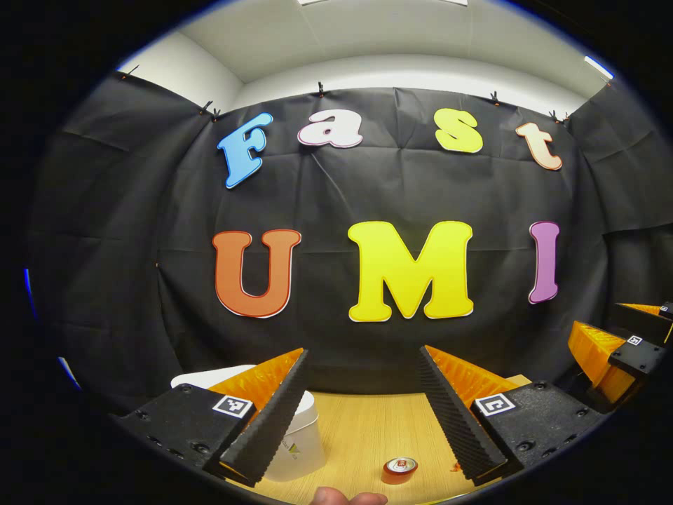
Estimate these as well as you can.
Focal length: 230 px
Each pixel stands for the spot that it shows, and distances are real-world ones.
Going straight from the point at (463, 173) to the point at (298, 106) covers 0.705 m.
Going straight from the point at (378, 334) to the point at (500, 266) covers 0.417 m.
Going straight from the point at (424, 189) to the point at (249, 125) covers 0.751 m.
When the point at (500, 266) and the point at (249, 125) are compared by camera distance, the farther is the point at (249, 125).
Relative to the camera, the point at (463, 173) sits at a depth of 0.585 m.
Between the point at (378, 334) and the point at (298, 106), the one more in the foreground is the point at (378, 334).
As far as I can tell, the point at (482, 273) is 0.530 m from the camera.
